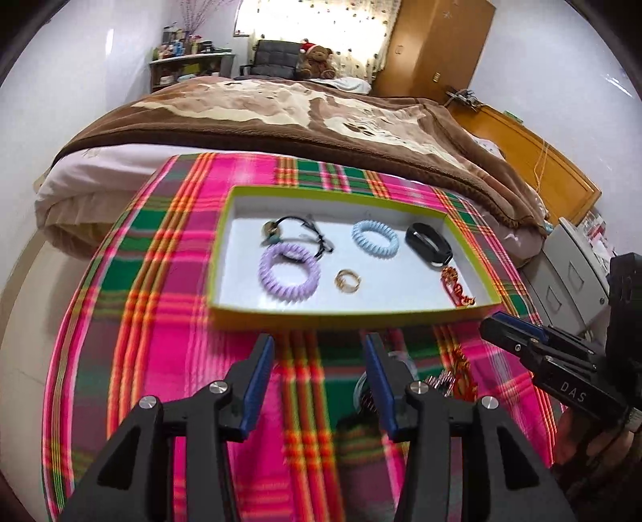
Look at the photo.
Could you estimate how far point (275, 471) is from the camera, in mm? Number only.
116
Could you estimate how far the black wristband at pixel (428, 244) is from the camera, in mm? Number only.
262
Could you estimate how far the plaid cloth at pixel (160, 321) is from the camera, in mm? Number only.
160
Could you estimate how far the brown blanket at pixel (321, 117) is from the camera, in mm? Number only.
837
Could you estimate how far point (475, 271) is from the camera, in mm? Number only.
252
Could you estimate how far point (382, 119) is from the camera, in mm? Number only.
1036
